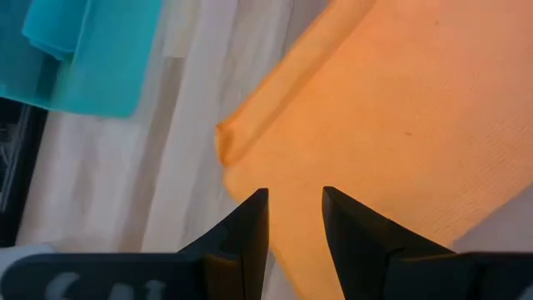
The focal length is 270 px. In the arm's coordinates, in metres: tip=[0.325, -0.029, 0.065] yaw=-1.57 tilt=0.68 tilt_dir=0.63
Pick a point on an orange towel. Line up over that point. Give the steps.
Orange towel: pixel (391, 117)
Spot straight below the gripper: (334, 200)
Gap right in the picture ≈ 0.038 m
Gap up in the picture ≈ 0.051 m
Picture right, in the arm's axes = (cos(yaw), sin(yaw)) = (cos(-1.57), sin(-1.57)) = (0.001, -1.000)
Picture up, in the arm's axes = (-sin(yaw), cos(yaw)) = (1.000, 0.001)
Move = gap right · picture right + gap up · picture up = 0.038 · (0.001, -1.000) + 0.051 · (1.000, 0.001) = (0.051, -0.038) m
New position = tip + move = (0.325, -0.029) + (0.051, -0.038) = (0.376, -0.067) m
Length of the move = √(0.051² + (-0.038)²) = 0.064 m
Lined up already (within 0.02 m)? 0.064 ≥ 0.02, so no
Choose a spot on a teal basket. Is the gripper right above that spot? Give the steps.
Teal basket: pixel (92, 57)
Spot straight below the gripper: (334, 200)
Gap right in the picture ≈ -0.189 m
Gap up in the picture ≈ 0.120 m
Picture right, in the arm's axes = (cos(yaw), sin(yaw)) = (cos(-1.57), sin(-1.57)) = (0.001, -1.000)
Picture up, in the arm's axes = (-sin(yaw), cos(yaw)) = (1.000, 0.001)
Move = gap right · picture right + gap up · picture up = -0.189 · (0.001, -1.000) + 0.120 · (1.000, 0.001) = (0.120, 0.189) m
New position = tip + move = (0.325, -0.029) + (0.120, 0.189) = (0.445, 0.160) m
Length of the move = √(0.120² + 0.189²) = 0.224 m
Lined up (within 0.02 m)? 0.224 ≥ 0.02, so no
